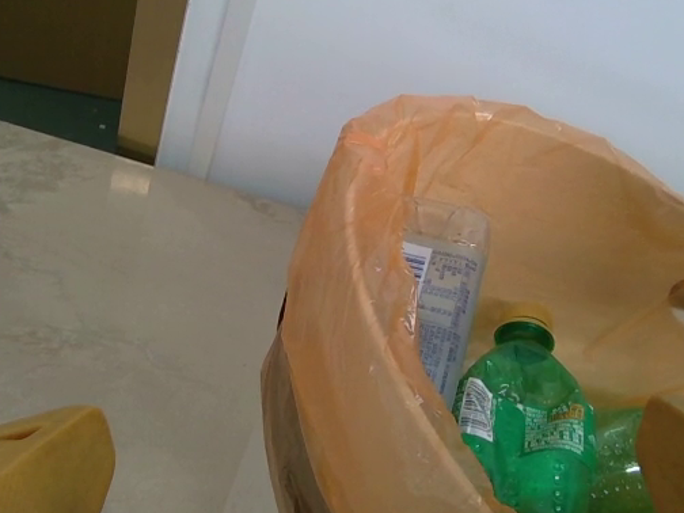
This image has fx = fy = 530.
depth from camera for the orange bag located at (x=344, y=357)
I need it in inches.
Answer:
4.9 in or so.
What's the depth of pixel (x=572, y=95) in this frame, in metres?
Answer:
0.582 m, roughly.
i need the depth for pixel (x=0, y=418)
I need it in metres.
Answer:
It's roughly 0.366 m from the lens.
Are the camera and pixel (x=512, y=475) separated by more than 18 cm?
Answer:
Yes
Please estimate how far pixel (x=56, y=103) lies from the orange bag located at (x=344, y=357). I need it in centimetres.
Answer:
Looks like 215.4 cm.
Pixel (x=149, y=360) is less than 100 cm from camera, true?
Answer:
Yes
